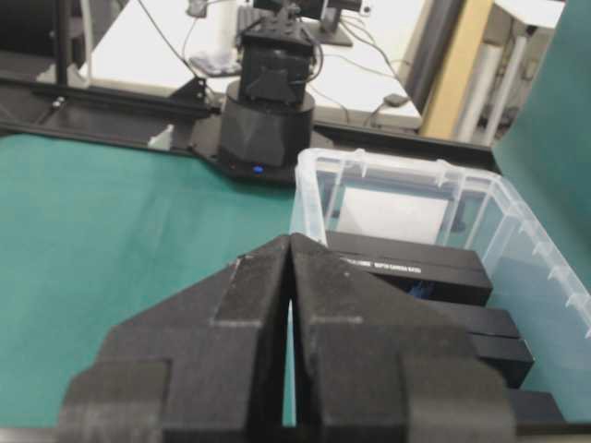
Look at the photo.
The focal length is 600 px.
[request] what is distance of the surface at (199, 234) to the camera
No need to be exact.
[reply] 0.63 m
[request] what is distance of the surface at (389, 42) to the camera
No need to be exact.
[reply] 1.77 m
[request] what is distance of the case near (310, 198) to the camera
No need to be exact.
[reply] 0.45 m
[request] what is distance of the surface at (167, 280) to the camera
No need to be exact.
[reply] 0.55 m
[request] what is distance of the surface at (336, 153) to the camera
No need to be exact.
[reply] 0.51 m
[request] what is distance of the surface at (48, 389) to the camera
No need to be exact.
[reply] 0.43 m
